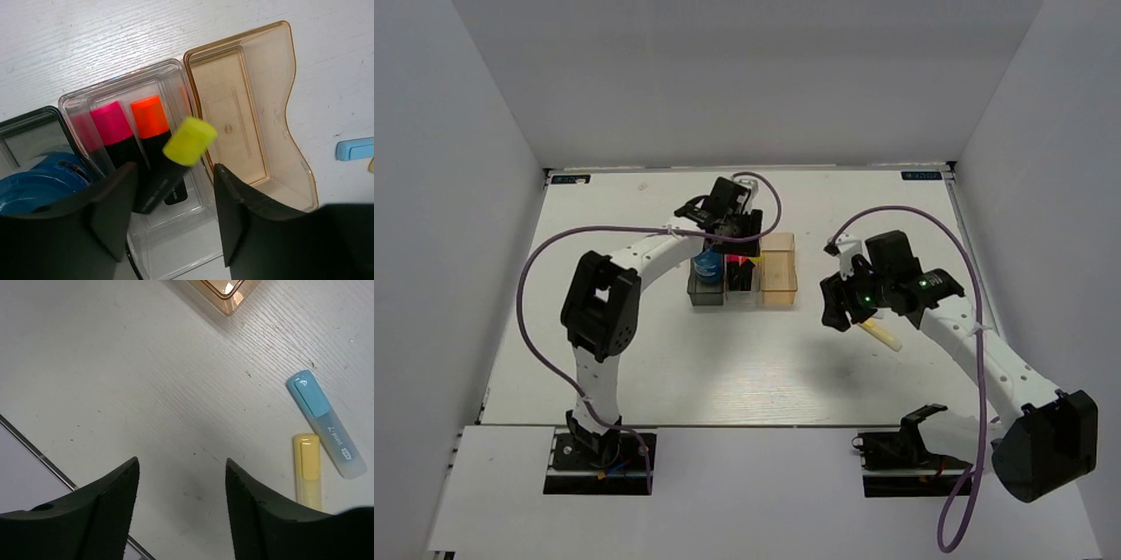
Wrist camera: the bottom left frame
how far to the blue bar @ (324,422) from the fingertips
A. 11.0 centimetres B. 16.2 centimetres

B

